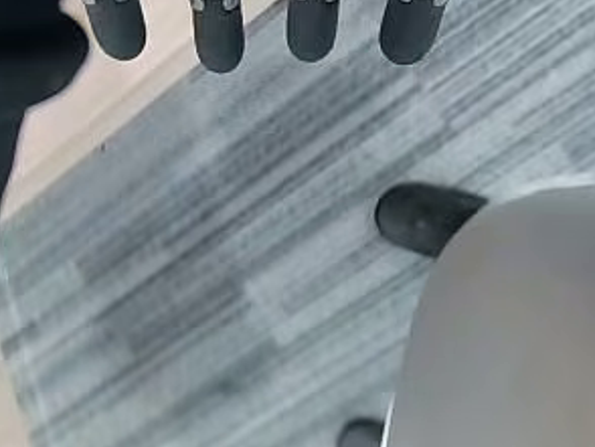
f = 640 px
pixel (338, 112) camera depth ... 610 mm
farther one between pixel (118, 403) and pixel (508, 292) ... Pixel (118, 403)
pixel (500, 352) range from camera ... 187 mm
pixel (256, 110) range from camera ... 615 mm
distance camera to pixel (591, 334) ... 166 mm
